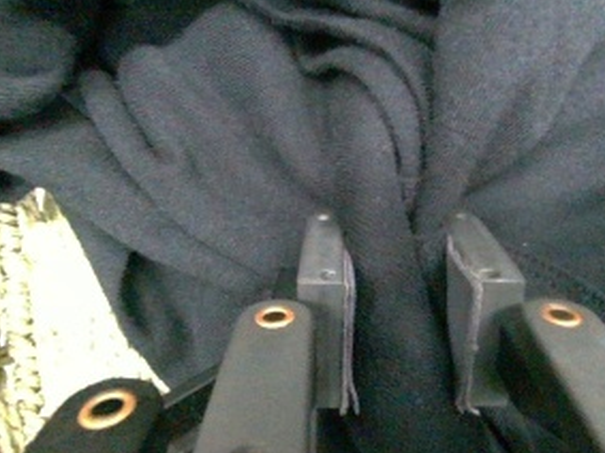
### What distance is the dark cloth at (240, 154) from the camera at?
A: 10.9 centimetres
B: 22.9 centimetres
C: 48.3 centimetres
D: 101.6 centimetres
A

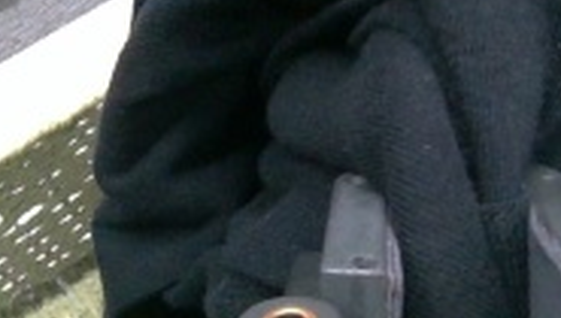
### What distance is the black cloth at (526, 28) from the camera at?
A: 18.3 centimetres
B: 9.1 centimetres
B

